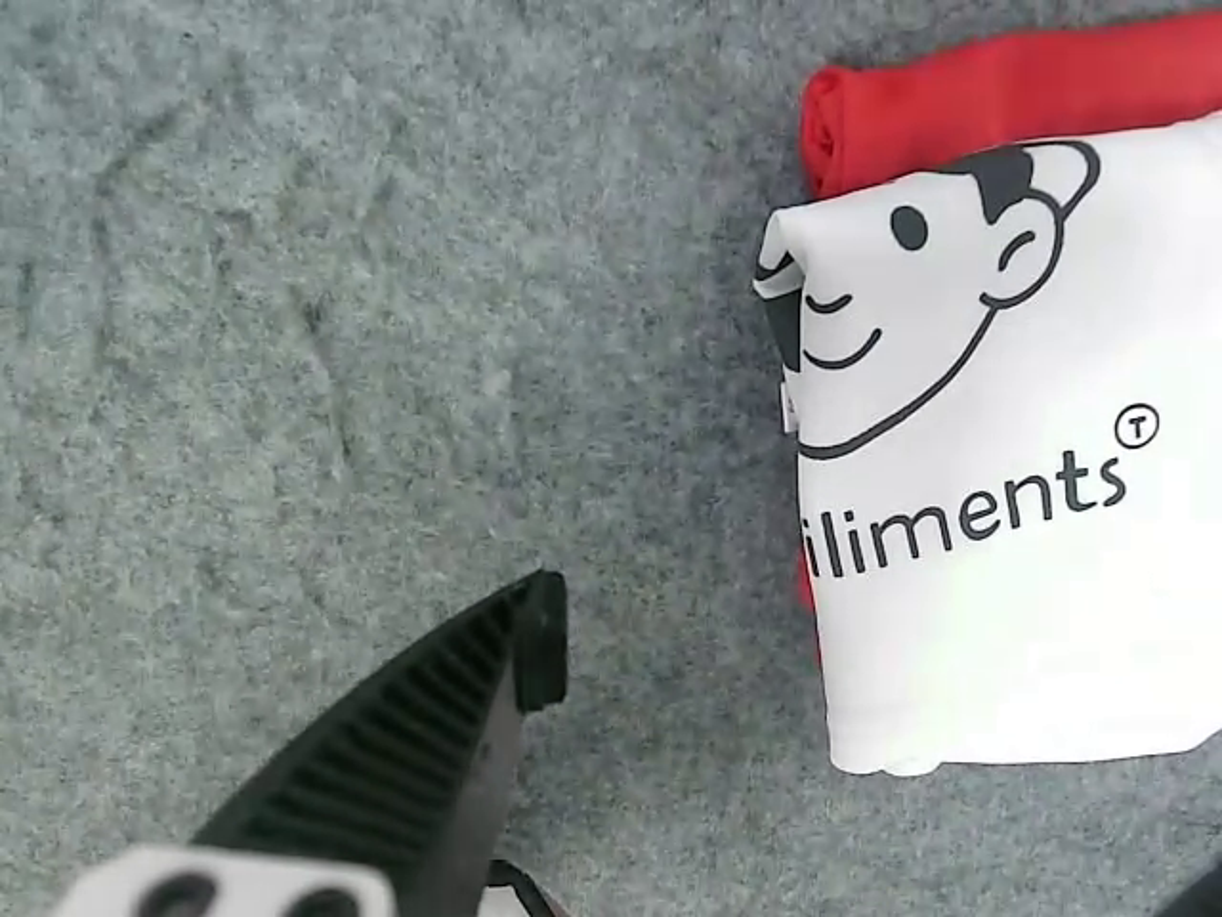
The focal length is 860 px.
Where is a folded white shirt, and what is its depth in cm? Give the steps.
Position in the image: (993, 478)
Opposite edges: (983, 153), (1046, 761)
Size in the image = √((1046 − 983)² + (761 − 153)²) = 611 px
Physical size ≈ 16.6 cm
Distance from the camera = focal length × physical size / size in the image = 860 × 16.6 / 611 = 23.4 cm
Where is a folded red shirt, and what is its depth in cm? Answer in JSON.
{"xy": [957, 96], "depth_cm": 22.5}
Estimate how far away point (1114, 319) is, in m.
0.213
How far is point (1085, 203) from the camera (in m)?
0.206
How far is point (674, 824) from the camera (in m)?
0.278
